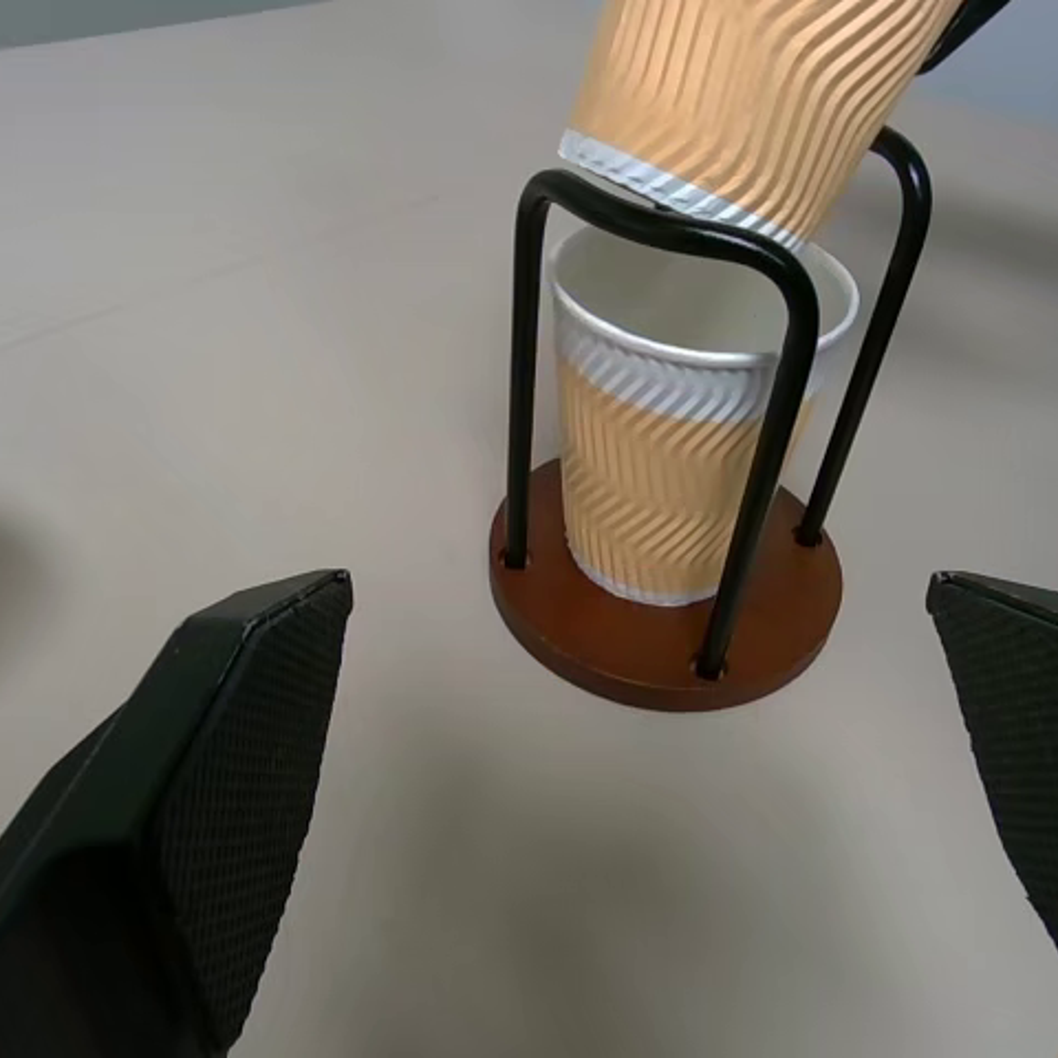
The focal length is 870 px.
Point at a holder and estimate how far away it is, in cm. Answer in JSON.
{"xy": [724, 651], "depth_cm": 21.8}
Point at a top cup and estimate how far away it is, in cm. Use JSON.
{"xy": [737, 111], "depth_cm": 15.1}
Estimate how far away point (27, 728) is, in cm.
21.1
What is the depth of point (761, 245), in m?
0.151
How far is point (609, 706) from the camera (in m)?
0.229
